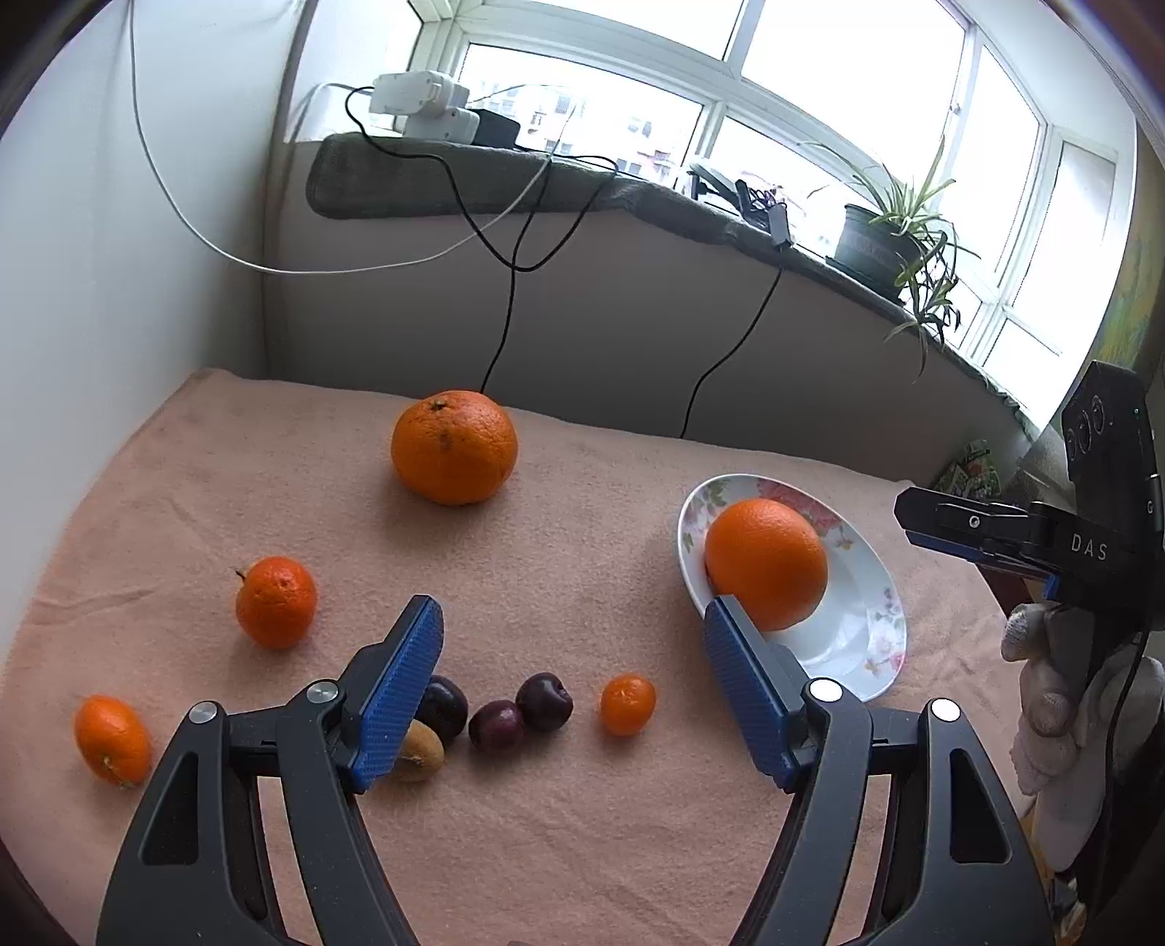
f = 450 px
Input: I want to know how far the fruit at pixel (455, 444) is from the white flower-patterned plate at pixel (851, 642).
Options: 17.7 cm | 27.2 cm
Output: 27.2 cm
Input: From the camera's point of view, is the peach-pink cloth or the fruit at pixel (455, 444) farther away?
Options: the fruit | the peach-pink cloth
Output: the fruit
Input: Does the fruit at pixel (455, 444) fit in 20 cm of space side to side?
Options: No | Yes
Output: Yes
